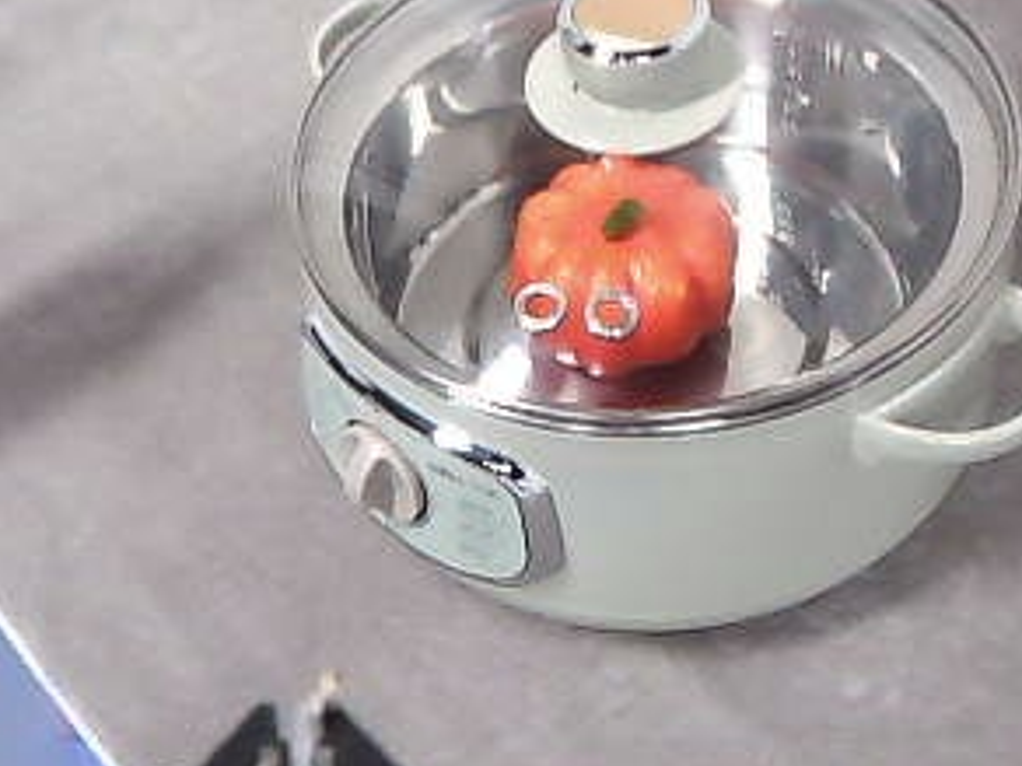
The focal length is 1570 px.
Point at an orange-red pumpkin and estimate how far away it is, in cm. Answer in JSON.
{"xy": [621, 257], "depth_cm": 54.7}
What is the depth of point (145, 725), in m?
0.587
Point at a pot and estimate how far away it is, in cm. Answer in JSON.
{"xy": [656, 323], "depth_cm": 54.9}
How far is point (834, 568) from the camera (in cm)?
53.2
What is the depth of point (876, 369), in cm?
46.3
